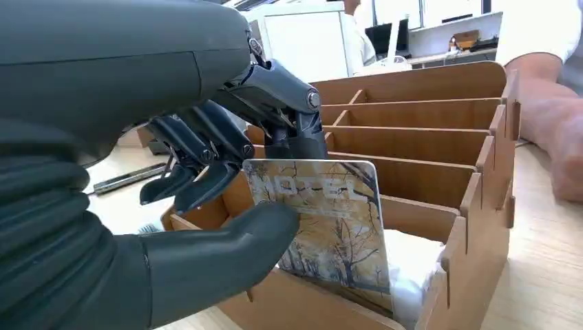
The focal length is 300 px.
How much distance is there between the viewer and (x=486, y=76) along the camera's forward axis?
0.205 m

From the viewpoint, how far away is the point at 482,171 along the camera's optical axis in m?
0.148

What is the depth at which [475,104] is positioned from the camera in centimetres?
19.3

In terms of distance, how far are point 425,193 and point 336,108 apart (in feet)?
0.354

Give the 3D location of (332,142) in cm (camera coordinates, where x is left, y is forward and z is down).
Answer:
(-3.2, 23.4, -1.7)

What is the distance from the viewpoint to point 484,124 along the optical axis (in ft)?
0.637

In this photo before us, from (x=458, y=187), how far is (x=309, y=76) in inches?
15.78

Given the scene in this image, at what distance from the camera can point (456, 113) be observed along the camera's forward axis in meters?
0.201

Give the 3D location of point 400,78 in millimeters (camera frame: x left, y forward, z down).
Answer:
(-87, 237, -69)

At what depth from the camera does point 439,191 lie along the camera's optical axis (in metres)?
0.174

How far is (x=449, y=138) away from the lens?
0.185 meters

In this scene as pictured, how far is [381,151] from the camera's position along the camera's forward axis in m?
0.216

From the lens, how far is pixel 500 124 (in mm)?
167

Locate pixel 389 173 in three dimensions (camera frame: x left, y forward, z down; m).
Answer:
(-0.062, 0.189, 0.006)
